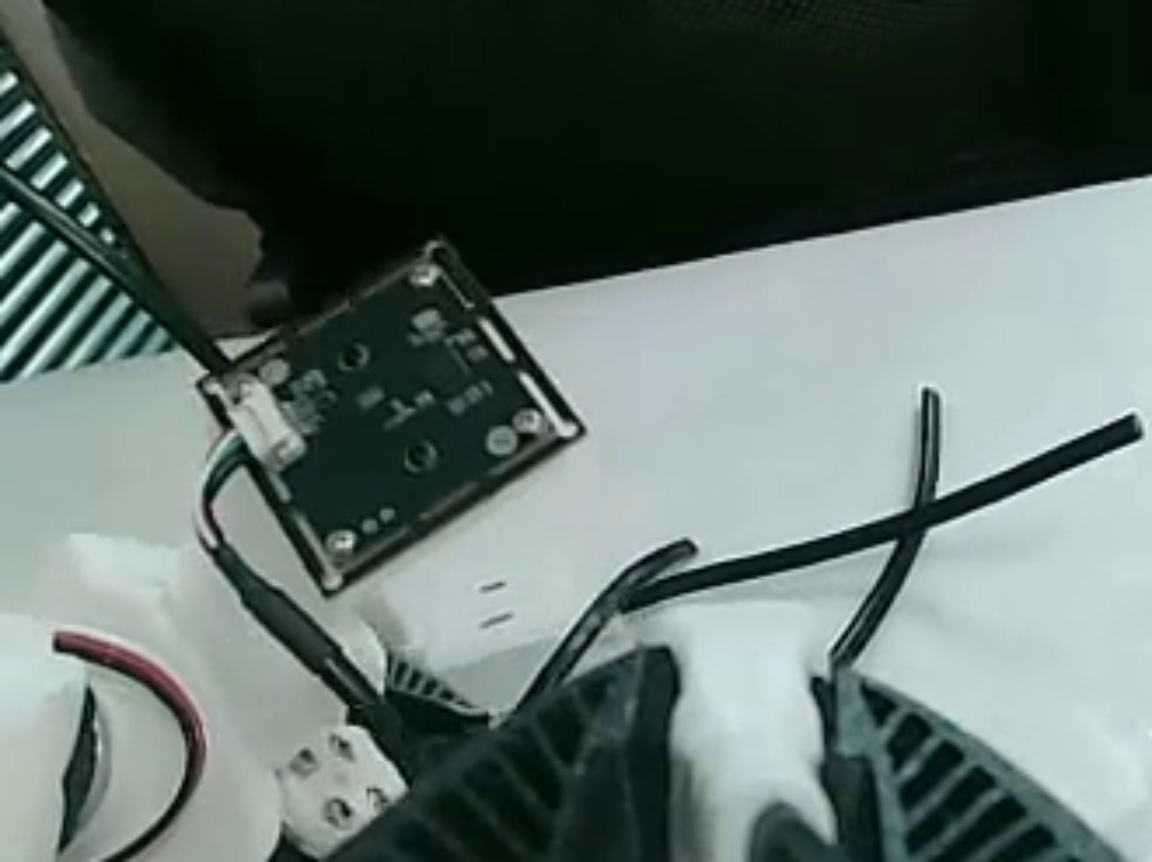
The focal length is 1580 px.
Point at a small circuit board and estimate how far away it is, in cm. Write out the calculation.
Location: (392, 410)
Edges: (266, 489), (514, 332)
Apparent span = √((514 − 266)² + (489 − 332)²) = 294 px
Physical span ≈ 3.9 cm
Distance from the camera = focal length × physical span ÷ apparent span = 1580 × 3.9 ÷ 294 = 21.0 cm
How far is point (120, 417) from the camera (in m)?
0.524
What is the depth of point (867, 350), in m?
0.431
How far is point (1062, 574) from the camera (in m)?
0.344
